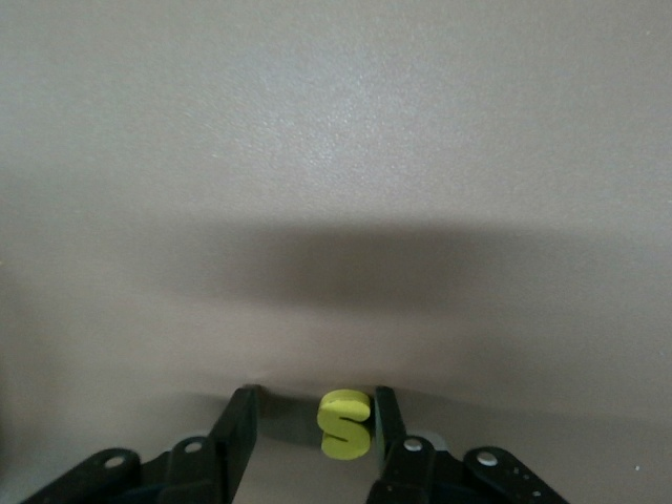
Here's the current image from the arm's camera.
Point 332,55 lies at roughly 14 cm from the camera.
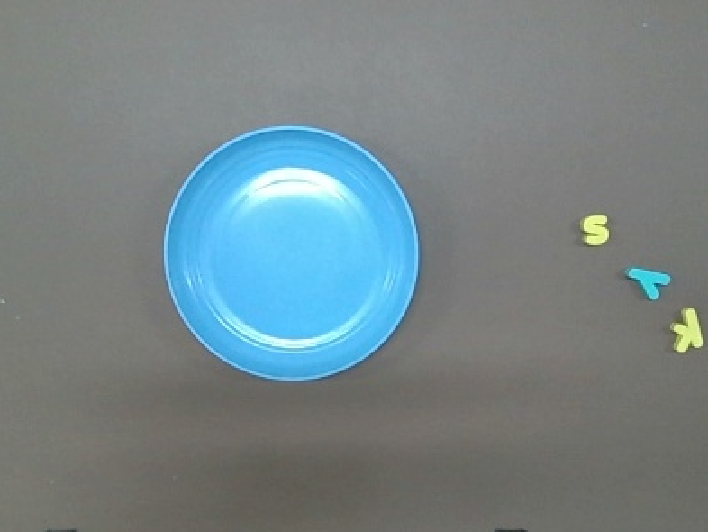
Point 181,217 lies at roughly 54 cm from the camera.
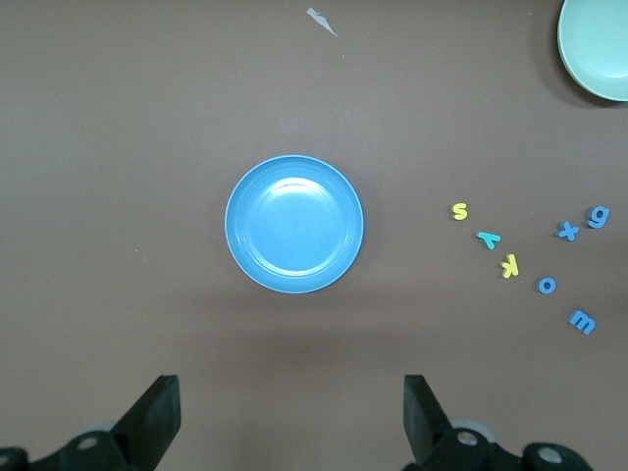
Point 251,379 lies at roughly 59 cm from the camera.
